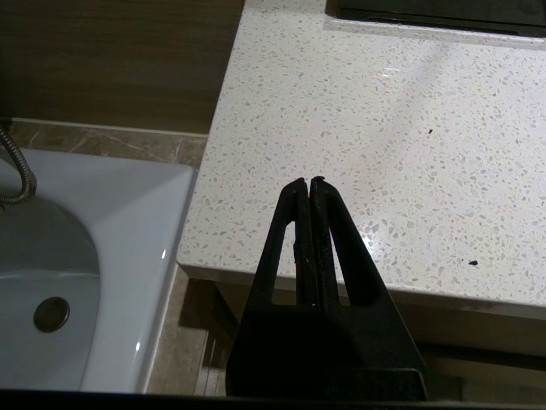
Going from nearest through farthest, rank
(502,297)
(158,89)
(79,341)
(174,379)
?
(502,297)
(174,379)
(158,89)
(79,341)

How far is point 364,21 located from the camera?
385mm

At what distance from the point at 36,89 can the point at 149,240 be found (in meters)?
0.31

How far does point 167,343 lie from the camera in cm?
49.4

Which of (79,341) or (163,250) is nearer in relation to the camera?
(163,250)

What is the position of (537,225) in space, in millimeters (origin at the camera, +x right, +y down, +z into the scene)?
(199, 16, 274)

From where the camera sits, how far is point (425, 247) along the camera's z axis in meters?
0.27

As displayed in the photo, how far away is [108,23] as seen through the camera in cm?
47.2

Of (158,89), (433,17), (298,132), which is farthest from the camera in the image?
(158,89)

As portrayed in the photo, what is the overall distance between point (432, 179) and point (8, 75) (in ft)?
2.05

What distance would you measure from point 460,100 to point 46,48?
531 millimetres

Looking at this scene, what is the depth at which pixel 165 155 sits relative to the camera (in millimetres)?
621

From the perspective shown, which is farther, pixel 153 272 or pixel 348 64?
pixel 153 272

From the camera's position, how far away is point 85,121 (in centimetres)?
64.0

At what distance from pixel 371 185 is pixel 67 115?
561 mm

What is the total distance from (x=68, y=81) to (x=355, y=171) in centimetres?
48.7

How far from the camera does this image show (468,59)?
356 mm

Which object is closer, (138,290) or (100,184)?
(138,290)

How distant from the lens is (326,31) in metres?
0.38

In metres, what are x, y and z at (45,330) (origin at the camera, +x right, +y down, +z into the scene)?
(-0.531, 0.292, 0.860)

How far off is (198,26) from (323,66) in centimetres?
19.4

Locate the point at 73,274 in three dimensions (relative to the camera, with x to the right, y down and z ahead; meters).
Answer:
(-0.469, 0.164, 0.870)

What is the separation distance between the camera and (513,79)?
343 millimetres
